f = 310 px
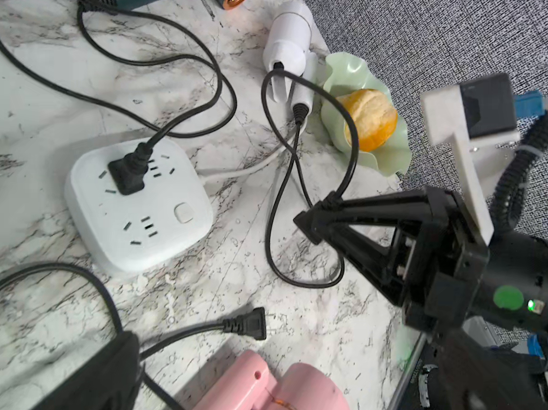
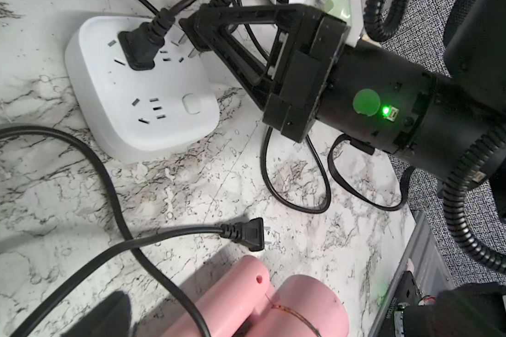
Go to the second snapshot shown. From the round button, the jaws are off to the left as seen in the photo.
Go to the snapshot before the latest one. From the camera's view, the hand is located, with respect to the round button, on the right.
